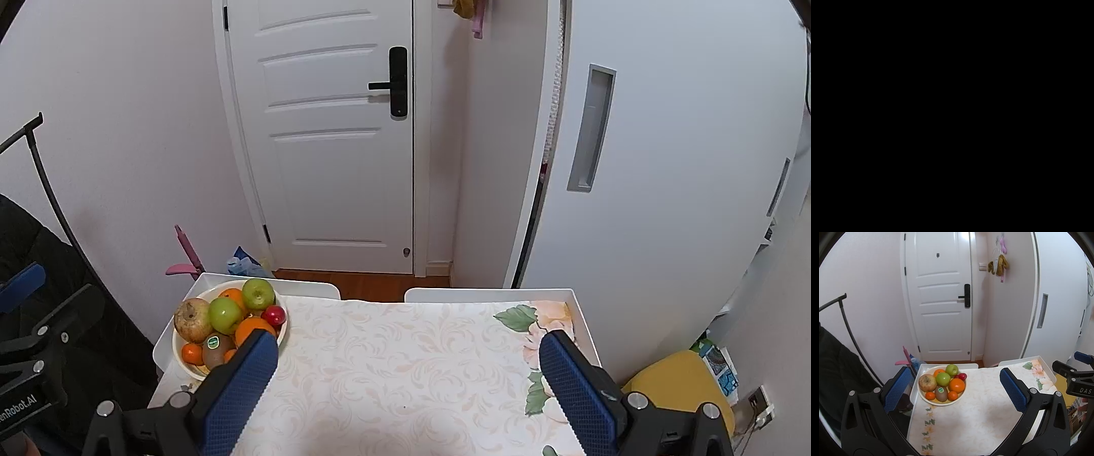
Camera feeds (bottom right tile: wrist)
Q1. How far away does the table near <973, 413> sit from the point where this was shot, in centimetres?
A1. About 29.2 centimetres

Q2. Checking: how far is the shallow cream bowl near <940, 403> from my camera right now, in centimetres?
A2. About 31.2 centimetres

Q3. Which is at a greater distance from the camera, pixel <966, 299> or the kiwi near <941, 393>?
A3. Pixel <966, 299>

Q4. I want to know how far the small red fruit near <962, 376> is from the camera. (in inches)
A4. About 15.6 inches

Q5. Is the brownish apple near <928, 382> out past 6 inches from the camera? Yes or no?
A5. Yes

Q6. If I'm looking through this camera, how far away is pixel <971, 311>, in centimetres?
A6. About 118.1 centimetres

